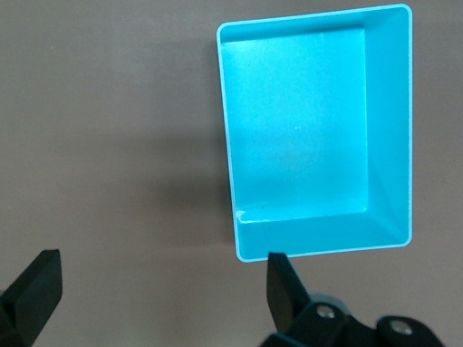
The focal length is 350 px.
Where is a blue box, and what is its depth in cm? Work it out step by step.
Position in the image: (387, 124)
Edges: (226, 142), (412, 125)
Span in pixels = sqrt((412 - 226)^2 + (142 - 125)^2) = 187 px
Physical span: about 25.3 cm
Distance = focal length * physical span / span in pixels = 350 * 25.3 / 187 = 47.4 cm
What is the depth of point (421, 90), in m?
0.538
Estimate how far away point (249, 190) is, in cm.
56.6
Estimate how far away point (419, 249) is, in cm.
58.2
